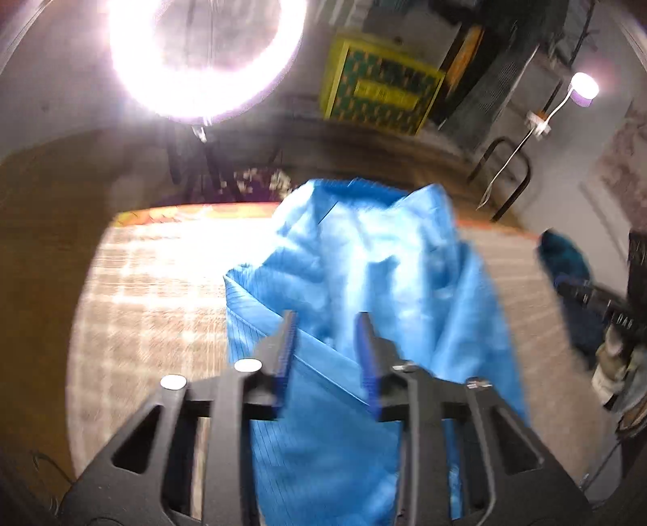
What's the spatial distance between pixel (178, 366) and pixel (422, 376), in millimeters? Digits only.
245
What's the spatial distance between pixel (470, 118) and pixel (504, 220), in millimeters? Digits only.
881
What's the spatial distance between pixel (451, 114) and pixel (370, 362), in millimeters? Digits only.
833
Work out how far pixel (451, 114) is from the camera's viewpoint. Report lengths in millimeters. Digits only.
620
distance camera pixel (470, 118)
Report lengths in millimeters. Digits only.
569
Please tell me the depth of pixel (178, 366) as seen from the camera. Report lengths in millimeters. Digits only.
212
Estimate how far from the lens pixel (288, 356) is. Report lengths in millimeters. Digits only.
85
